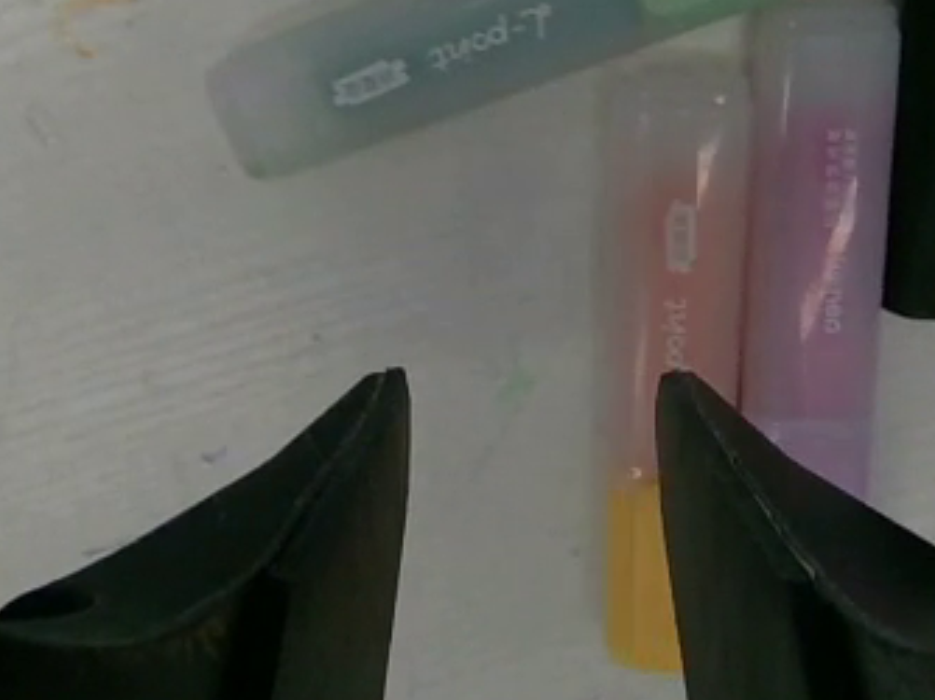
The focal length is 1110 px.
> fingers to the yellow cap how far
The gap from the gripper tips to the yellow cap is around 7.8 cm.
